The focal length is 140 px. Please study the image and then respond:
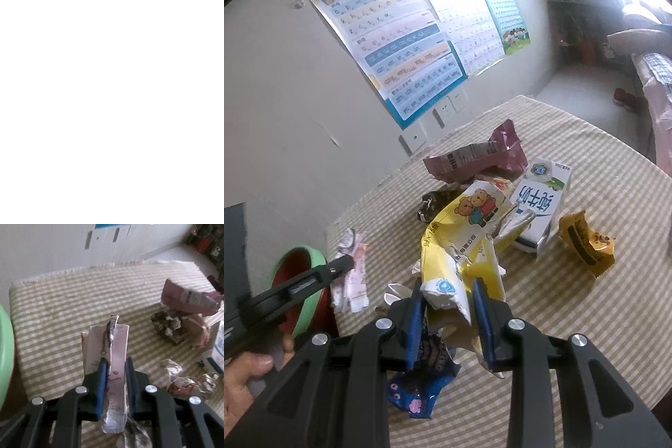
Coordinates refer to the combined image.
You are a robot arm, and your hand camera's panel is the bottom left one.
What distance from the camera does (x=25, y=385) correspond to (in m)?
0.151

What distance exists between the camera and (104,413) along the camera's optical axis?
0.336ft

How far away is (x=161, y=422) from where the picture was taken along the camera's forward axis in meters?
0.055

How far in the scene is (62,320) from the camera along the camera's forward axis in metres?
0.201

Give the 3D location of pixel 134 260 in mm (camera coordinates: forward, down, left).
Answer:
(945, -556, -164)

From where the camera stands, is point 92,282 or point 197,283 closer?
point 92,282

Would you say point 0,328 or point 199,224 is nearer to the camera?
point 0,328

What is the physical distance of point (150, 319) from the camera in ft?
0.793

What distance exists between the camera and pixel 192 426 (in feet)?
0.173

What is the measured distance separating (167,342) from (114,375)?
0.486ft

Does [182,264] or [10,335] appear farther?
[182,264]

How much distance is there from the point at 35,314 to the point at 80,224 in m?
0.400

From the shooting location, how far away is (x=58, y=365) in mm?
174

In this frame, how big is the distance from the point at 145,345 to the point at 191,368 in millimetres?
98

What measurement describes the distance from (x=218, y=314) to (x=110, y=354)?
1.165 feet

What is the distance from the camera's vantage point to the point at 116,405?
4.15 inches

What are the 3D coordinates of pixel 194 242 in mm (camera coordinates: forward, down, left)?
(1633, -1447, -1300)
